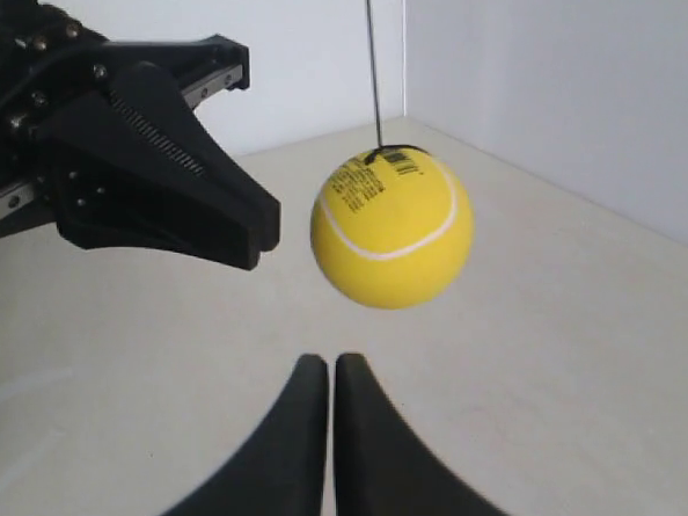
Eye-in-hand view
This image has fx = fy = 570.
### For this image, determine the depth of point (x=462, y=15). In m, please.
0.801

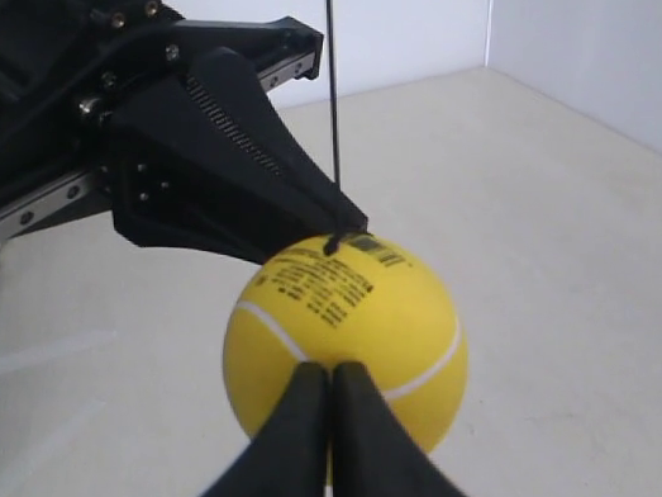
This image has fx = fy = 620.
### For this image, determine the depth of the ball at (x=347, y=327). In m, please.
0.118

